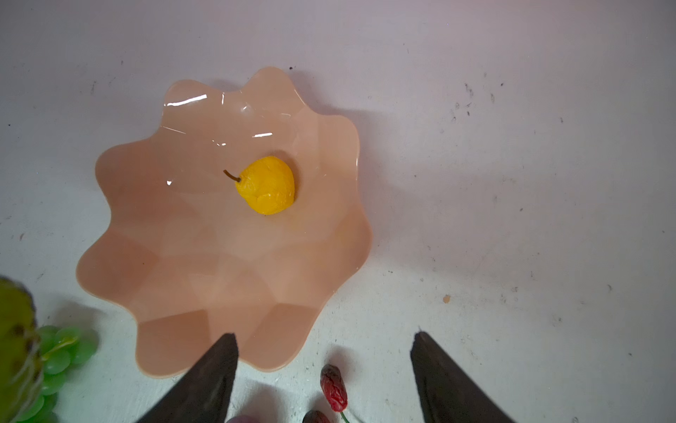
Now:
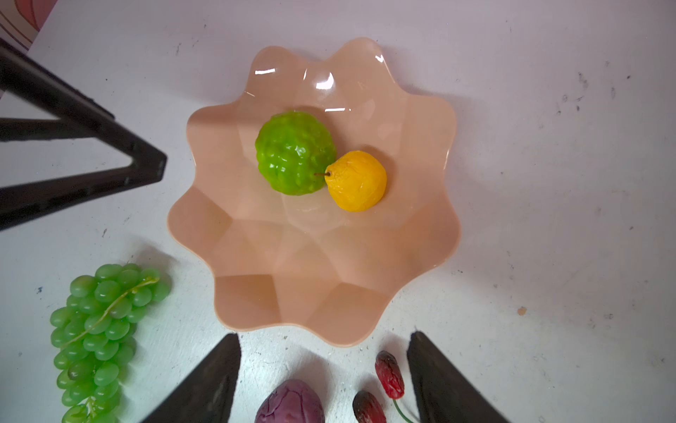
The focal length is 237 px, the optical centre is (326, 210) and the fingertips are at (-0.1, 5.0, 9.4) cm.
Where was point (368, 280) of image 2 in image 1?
[302, 296]
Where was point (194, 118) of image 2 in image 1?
[103, 158]
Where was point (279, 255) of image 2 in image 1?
[212, 287]
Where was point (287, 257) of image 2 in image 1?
[221, 287]
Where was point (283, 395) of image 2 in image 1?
out of view
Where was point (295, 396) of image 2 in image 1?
out of view
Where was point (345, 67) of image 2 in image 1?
[259, 94]
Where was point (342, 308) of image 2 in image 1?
[276, 330]
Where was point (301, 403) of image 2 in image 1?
out of view
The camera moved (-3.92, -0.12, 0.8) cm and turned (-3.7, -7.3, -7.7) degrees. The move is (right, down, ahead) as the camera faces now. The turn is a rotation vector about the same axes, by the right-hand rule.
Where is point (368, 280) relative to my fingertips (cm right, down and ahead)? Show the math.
Match in image 1: (302, 296)
Lens distortion: small
With the camera's turn undone = (302, 296) rotated by (3.7, 7.3, 7.7) degrees = (322, 277)
Disparity in x = 322 - 368 = -46 px
Pixels from centre = 322 - 326 = -4 px
Depth = (focal length × move right - pixels from centre × move ahead) / disparity = (237 × (-3.92) - (-4) × 0.8) / (-46) = (-929.04 - (-3.2)) / (-46) = -925.84 / (-46) = 20.1 cm
Right of the camera ≈ 3.6 cm
Down from the camera ≈ 5.6 cm
Offset = (right, down, depth) - fingertips = (3.6, 5.6, 20.1) - (-0.1, 5.0, 9.4) = (3.7, 0.6, 10.7) cm
Would closing now pinch that exact spot? no
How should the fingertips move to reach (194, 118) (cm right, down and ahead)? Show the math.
Match in image 1: (103, 158)
Lens distortion: small
With the camera's turn undone = (103, 158) rotated by (3.7, 7.3, 7.7) degrees = (159, 122)
Disparity in x = 159 - 194 = -35 px
Pixels from centre = 159 - 326 = -167 px
Depth = (focal length × move right - pixels from centre × move ahead) / disparity = (237 × (-3.92) - (-167) × 0.8) / (-35) = (-929.04 - (-133.6)) / (-35) = -795.44 / (-35) = 22.7 cm
Right of the camera ≈ -12.6 cm
Down from the camera ≈ -8.3 cm
Offset = (right, down, depth) - fingertips = (-12.6, -8.3, 22.7) - (-0.1, 5.0, 9.4) = (-12.5, -13.3, 13.3) cm
Would closing now pinch that exact spot? no
